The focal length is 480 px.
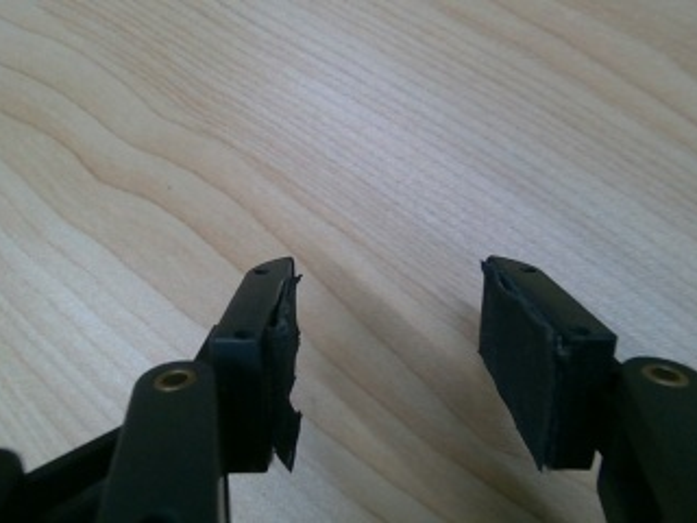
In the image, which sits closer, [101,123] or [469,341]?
[469,341]

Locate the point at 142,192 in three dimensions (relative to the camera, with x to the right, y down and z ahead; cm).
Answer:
(-6.2, -2.1, 14.3)

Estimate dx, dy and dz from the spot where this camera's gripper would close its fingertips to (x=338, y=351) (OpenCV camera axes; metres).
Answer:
(-0.012, 0.017, 0.009)

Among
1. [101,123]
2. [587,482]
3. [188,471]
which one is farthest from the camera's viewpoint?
[101,123]

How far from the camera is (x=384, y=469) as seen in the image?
0.365 feet

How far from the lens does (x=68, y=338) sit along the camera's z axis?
13.1 cm

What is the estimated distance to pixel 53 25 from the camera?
0.169 m

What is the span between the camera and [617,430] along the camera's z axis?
0.064 metres

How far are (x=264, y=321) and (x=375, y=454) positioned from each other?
2.29 inches

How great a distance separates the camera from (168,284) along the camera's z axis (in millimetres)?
132

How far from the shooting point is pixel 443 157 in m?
0.134

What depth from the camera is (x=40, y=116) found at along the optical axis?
15.7 cm

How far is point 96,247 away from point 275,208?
5.4 centimetres

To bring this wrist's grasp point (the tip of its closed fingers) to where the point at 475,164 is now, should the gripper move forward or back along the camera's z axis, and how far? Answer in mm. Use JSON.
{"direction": "forward", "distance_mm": 20}

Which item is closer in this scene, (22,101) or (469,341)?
(469,341)

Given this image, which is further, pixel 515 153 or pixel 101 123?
pixel 101 123

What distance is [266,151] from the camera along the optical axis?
0.142 meters

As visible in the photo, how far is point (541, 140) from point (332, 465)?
102mm

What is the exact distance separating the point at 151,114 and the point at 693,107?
15.9cm

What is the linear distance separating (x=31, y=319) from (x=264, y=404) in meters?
0.101

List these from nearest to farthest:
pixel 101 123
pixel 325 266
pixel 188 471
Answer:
pixel 188 471 → pixel 325 266 → pixel 101 123

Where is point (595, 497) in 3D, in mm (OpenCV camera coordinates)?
(55, 53, 104)

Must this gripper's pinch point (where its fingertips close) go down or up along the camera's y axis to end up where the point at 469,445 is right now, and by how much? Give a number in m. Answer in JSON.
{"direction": "down", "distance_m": 0.037}

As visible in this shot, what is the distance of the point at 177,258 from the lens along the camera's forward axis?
0.441ft

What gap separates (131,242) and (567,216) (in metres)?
0.122

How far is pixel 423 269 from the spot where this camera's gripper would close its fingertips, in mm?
17

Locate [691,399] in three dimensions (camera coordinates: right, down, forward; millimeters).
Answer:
(44, 18, 60)
